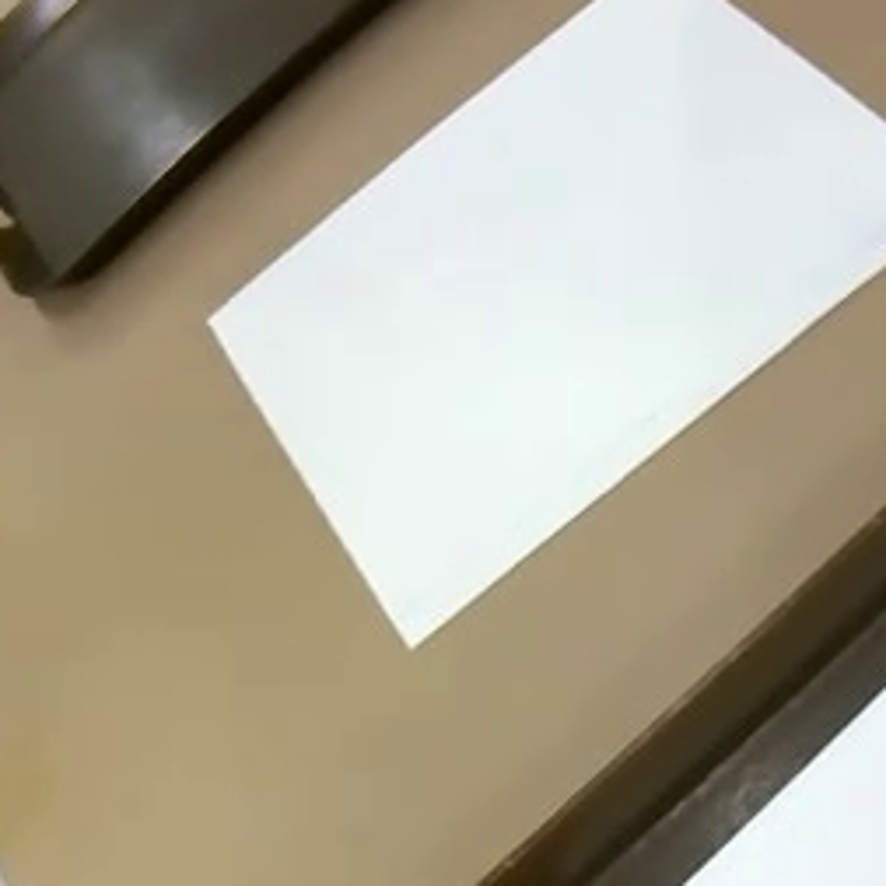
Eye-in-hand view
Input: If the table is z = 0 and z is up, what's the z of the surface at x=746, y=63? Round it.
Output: 0 in.
